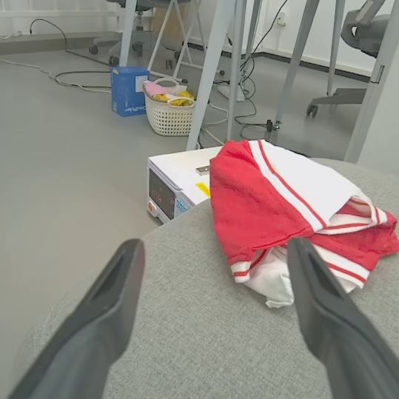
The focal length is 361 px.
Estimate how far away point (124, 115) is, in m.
1.663
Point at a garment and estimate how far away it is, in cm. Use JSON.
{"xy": [298, 207], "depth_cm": 28.9}
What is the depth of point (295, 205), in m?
0.293
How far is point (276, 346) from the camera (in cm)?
24.9
